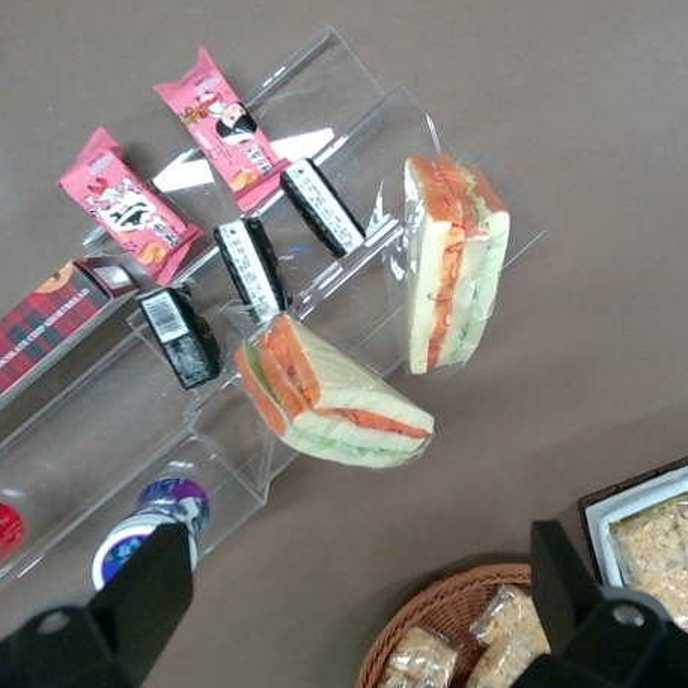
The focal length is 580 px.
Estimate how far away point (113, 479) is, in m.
0.543
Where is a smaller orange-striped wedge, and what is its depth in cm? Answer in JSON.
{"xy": [334, 398], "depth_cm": 32.1}
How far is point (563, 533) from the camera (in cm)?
13.0
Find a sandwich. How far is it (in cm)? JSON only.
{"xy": [444, 264], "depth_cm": 33.0}
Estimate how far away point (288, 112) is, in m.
0.532
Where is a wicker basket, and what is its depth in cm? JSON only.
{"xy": [468, 642], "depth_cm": 59.8}
